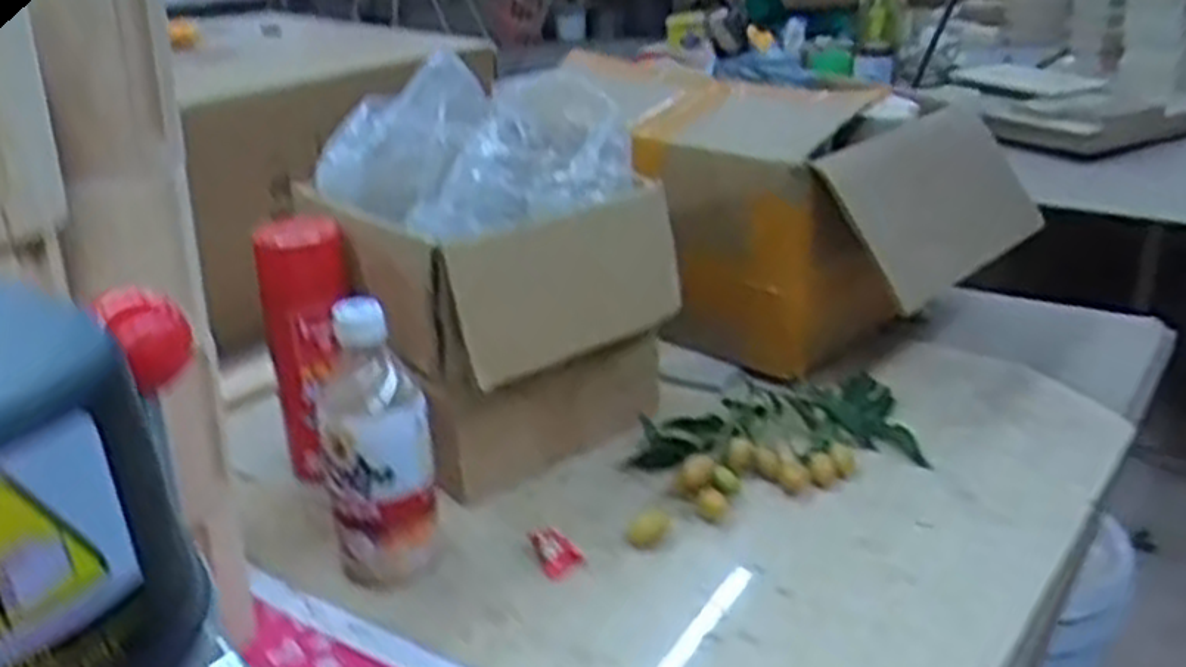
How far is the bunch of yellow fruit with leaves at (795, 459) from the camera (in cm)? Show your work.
Endpoints: (626, 530), (919, 445)
Real size ≈ 23.4 cm
Apparent size = √((919 − 626)² + (530 − 445)²) = 305 px
Focal length ≈ 1070 px
Distance = focal length × real size ÷ apparent size = 1070 × 23.4 ÷ 305 = 82.1 cm
